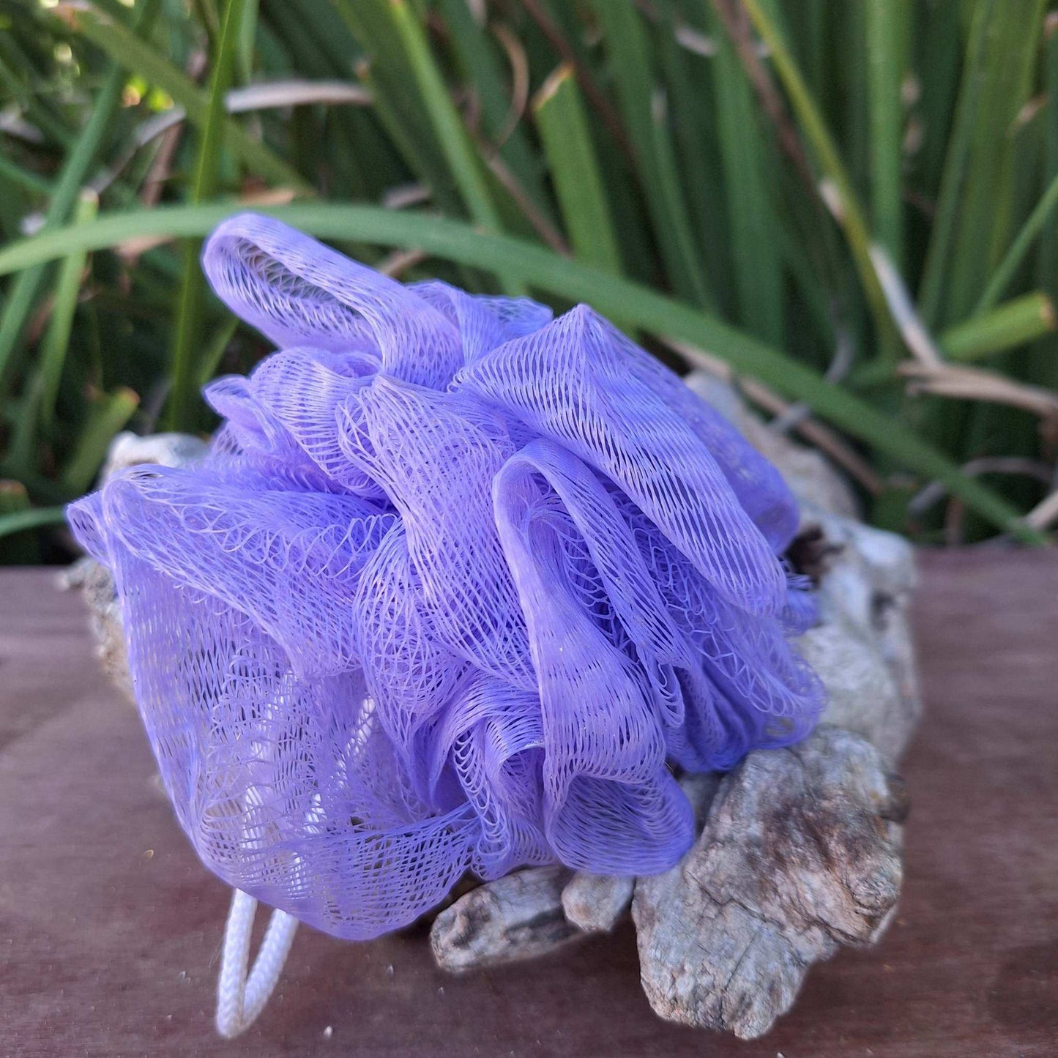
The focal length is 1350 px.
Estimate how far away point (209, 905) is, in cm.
24.3
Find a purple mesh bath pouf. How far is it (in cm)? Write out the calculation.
Location: (444, 591)
Edges: (74, 507), (815, 682)
Apparent size = sqrt((815 - 74)^2 + (682 - 507)^2) = 761 px
Real size: about 11.9 cm
Distance = focal length * real size / apparent size = 1350 * 11.9 / 761 = 21.1 cm
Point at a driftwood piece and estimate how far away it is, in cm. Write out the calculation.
Location: (774, 884)
Edges: (663, 1017), (879, 755)
Apparent size = sqrt((879 - 663)^2 + (1017 - 755)^2) = 340 px
Real size: about 5.3 cm
Distance = focal length * real size / apparent size = 1350 * 5.3 / 340 = 21.0 cm
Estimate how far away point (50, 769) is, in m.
0.281
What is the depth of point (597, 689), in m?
0.201
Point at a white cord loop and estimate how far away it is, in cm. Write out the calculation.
Location: (237, 962)
Edges: (232, 1038), (256, 901)
Apparent size = sqrt((256 - 232)^2 + (1038 - 901)^2) = 139 px
Real size: about 2.2 cm
Distance = focal length * real size / apparent size = 1350 * 2.2 / 139 = 21.4 cm
